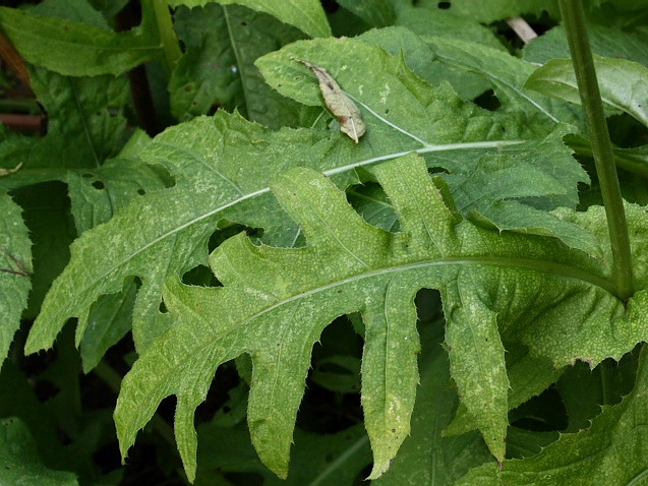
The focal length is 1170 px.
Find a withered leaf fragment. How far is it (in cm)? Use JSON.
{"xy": [339, 104], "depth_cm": 44.6}
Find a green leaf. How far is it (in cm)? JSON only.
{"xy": [392, 313], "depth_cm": 37.6}
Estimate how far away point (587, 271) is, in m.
0.390
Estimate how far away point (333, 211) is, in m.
0.385
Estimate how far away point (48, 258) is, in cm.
47.9
